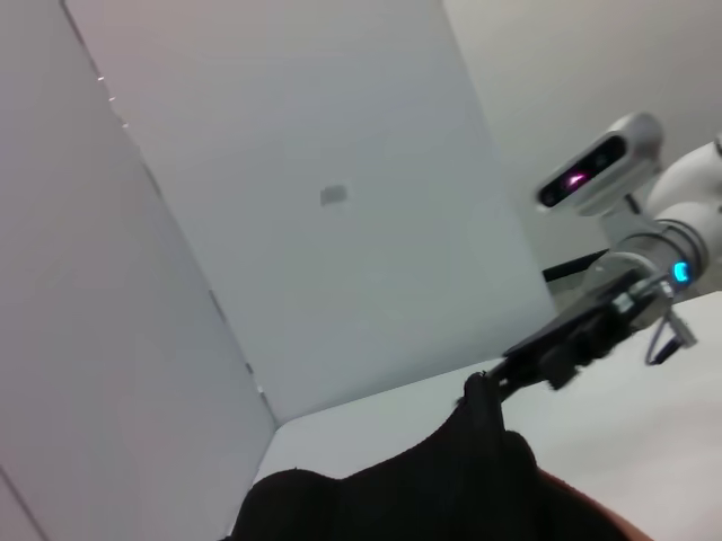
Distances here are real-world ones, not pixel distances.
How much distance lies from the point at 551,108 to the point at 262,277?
5.809 ft

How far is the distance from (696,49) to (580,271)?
1001 mm

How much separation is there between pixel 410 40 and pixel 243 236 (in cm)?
31.3

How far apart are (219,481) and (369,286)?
11.62 inches

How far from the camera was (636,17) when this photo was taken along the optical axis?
224.4 cm

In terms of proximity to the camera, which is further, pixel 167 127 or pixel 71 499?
pixel 167 127

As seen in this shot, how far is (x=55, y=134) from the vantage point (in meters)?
0.713

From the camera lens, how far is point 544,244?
289.8 centimetres

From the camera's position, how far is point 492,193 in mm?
825

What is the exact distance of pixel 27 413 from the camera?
548 millimetres

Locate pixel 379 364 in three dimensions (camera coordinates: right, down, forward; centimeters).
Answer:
(3.5, 12.1, 91.2)

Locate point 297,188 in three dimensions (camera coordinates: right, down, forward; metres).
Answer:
(-0.070, -0.106, 0.849)

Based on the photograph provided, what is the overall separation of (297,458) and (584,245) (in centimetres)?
231.1

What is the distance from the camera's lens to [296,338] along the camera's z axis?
915 mm

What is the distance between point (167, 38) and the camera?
2.658 feet

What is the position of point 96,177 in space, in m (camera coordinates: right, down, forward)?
(-0.279, -0.105, 0.753)

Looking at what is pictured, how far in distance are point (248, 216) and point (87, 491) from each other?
0.394 m

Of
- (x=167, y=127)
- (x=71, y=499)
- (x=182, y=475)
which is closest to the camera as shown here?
(x=71, y=499)

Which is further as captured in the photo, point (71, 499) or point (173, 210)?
point (173, 210)

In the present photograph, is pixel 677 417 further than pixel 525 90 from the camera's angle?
No

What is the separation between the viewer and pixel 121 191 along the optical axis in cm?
79.1

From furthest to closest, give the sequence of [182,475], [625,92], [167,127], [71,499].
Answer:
[625,92], [167,127], [182,475], [71,499]

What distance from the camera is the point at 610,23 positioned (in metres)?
2.256
